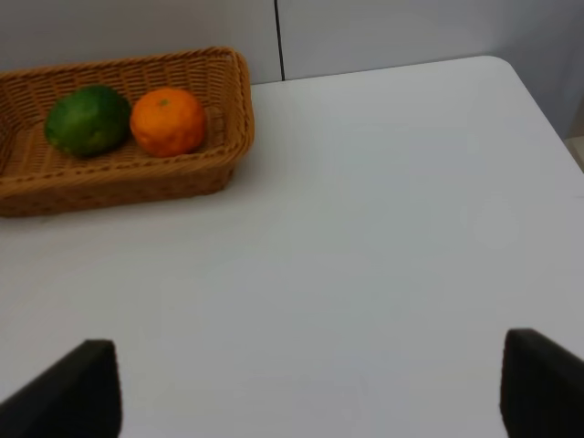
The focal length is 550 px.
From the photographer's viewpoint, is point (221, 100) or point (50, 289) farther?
point (221, 100)

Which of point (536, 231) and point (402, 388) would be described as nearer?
point (402, 388)

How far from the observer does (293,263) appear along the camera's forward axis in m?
0.48

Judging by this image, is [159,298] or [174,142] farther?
[174,142]

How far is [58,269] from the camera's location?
1.647 feet

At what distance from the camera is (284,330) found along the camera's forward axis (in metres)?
0.43

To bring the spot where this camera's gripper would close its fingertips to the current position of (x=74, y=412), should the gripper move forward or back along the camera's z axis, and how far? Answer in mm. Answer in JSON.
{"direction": "back", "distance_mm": 19}

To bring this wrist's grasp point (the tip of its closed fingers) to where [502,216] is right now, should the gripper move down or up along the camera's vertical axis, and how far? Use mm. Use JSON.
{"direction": "up", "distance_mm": 36}

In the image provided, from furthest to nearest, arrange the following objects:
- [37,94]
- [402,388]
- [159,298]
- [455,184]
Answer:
1. [37,94]
2. [455,184]
3. [159,298]
4. [402,388]

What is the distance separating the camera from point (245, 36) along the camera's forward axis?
64.5cm

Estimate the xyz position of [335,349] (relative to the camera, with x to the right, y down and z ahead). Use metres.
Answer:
(0.034, 0.097, 0.419)

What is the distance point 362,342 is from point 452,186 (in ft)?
0.64

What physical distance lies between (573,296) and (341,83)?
1.216ft

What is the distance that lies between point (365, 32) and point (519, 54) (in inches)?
7.97

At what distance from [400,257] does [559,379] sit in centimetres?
38.3

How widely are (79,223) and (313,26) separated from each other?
0.34 meters

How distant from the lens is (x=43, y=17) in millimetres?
608

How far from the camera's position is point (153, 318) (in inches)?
17.95

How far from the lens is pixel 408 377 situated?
1.306 ft

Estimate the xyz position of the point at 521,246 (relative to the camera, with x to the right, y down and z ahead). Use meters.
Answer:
(0.197, 0.021, 0.472)

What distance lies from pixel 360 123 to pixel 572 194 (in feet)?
0.74

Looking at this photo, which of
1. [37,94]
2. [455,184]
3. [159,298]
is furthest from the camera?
[37,94]

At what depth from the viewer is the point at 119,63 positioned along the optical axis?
62.5 centimetres

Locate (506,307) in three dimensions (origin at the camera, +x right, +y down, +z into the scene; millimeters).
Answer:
(168, 67, 431)

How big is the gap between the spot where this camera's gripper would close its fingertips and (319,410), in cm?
28.6

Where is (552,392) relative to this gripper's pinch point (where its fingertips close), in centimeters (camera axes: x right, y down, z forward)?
(4.2, 0.0, -2.1)

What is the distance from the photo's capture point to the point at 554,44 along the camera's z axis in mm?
687
